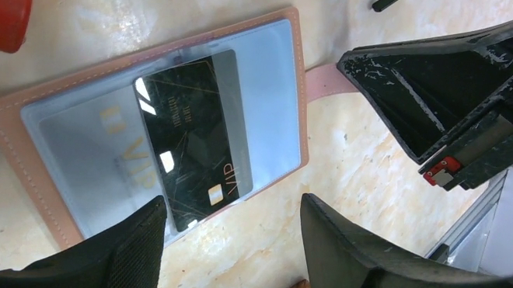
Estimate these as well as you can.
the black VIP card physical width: 0.040 metres
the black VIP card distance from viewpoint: 0.157 metres
